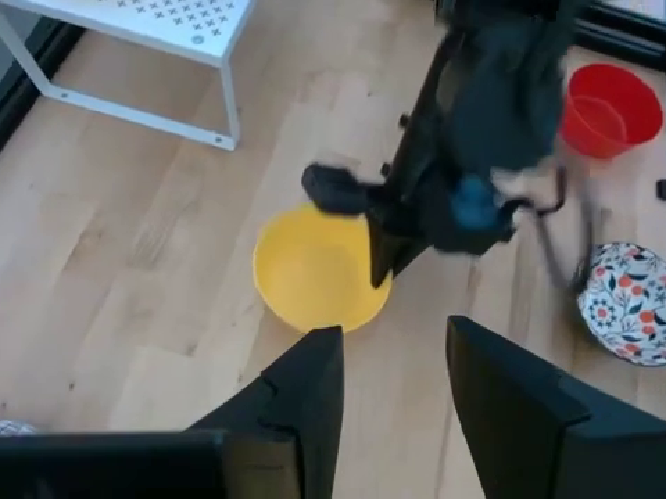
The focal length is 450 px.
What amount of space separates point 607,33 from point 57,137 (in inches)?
27.56

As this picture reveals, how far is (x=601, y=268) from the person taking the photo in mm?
445

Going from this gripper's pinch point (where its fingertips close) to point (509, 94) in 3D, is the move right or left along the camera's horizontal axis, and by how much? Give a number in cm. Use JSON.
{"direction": "right", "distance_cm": 7.7}

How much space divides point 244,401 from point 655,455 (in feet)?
0.167

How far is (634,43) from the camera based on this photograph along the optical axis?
23.80 inches

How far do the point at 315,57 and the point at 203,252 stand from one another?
0.922 ft

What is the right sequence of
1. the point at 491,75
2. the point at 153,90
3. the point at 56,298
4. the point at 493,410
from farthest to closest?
the point at 153,90, the point at 56,298, the point at 491,75, the point at 493,410

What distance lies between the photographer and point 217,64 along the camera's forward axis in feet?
1.198

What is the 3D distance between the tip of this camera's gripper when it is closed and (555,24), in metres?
0.192

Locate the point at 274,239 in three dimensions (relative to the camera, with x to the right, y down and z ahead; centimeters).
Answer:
(-5.3, -0.9, 41.2)

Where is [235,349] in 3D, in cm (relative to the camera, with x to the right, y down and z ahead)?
(-8.7, 9.0, 40.6)

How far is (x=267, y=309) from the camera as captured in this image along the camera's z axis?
0.423m

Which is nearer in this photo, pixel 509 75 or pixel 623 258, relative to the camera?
pixel 509 75

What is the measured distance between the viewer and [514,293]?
0.455m

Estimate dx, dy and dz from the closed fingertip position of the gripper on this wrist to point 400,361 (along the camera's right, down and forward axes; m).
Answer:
(0.049, 0.084, 0.308)

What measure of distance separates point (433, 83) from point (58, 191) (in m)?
0.369

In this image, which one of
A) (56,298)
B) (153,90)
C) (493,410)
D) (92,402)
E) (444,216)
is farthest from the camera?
(153,90)

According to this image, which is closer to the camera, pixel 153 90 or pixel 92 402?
pixel 92 402

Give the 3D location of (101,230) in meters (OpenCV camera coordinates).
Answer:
(-0.220, -0.018, 0.435)

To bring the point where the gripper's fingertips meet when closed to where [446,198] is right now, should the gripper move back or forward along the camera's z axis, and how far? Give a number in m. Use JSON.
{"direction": "forward", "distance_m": 0.190}

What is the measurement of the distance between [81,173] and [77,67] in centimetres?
13.8

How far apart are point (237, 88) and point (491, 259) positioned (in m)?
0.341

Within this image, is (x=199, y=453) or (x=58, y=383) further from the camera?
(x=58, y=383)

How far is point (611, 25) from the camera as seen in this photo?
61.7cm

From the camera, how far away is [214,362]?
15.74 inches

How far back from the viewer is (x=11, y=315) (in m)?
0.397

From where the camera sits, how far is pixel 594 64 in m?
0.535
